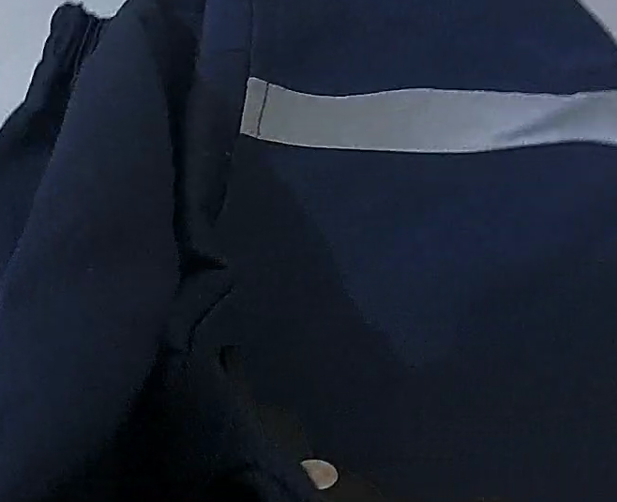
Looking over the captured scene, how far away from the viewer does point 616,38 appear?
0.941ft

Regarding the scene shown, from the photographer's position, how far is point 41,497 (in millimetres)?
66

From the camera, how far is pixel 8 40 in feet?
1.154

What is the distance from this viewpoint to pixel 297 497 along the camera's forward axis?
0.072m

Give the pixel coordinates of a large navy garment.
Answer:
(465, 270)
